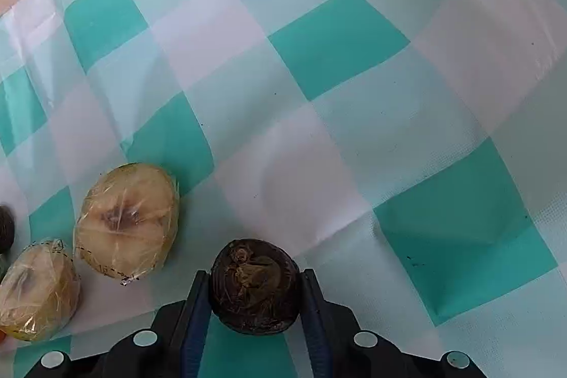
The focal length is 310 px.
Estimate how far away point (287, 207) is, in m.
0.139
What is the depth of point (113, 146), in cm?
18.9
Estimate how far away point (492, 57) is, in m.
0.078
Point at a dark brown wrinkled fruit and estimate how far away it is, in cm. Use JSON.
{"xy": [253, 280], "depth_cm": 10.8}
